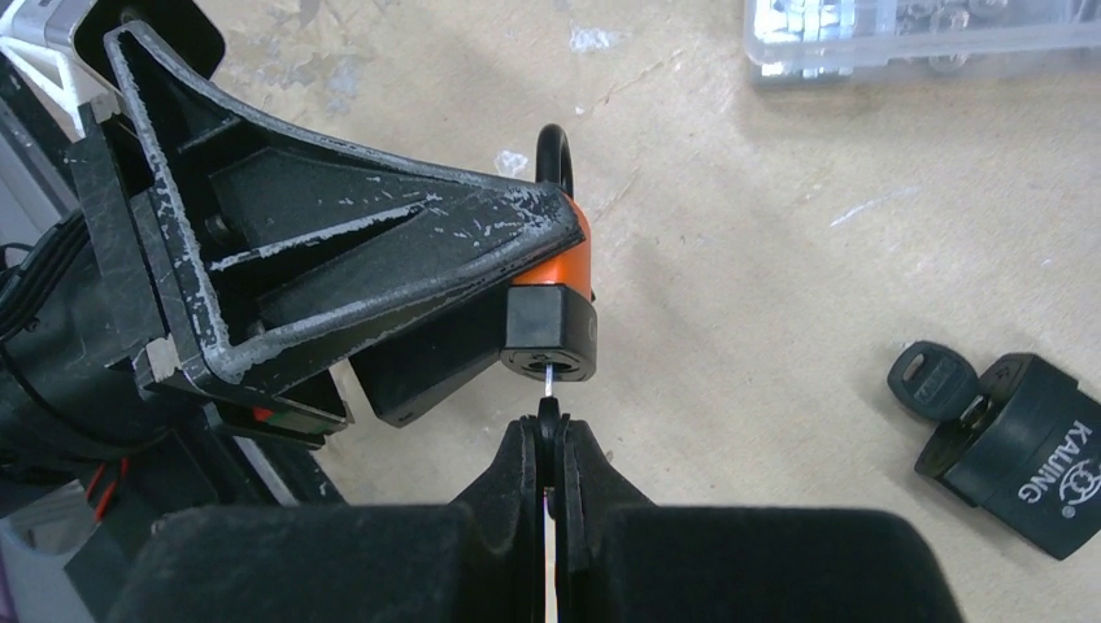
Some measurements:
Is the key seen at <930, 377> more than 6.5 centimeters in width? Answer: No
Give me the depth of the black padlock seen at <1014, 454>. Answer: About 18.7 centimeters
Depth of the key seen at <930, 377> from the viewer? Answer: About 20.3 centimeters
